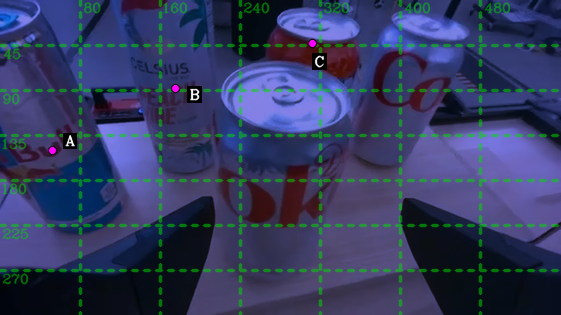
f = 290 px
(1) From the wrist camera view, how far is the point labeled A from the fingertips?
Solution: 13.7 centimeters.
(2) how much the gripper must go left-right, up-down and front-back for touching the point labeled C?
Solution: Right: 0.8 centimeters; up: 6.3 centimeters; forward: 9.2 centimeters.
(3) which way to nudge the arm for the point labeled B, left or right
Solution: Left.
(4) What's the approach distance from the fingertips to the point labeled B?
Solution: 9.2 centimeters.
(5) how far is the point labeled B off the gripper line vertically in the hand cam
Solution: Up: 3.7 centimeters.
